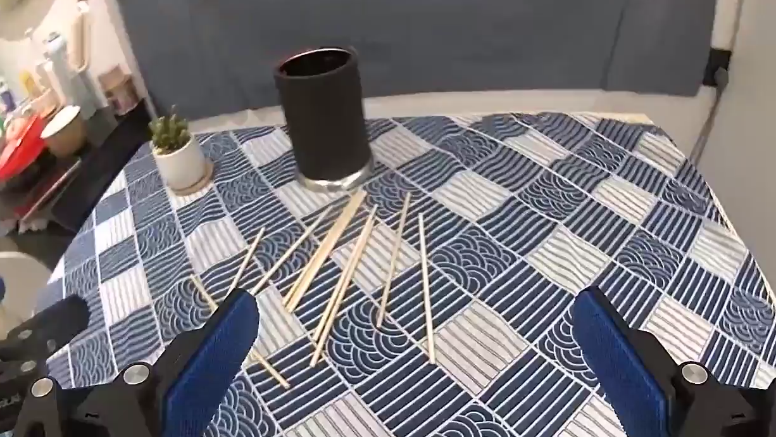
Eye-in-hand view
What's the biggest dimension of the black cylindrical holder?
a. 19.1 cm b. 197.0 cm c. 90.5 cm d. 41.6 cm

a.

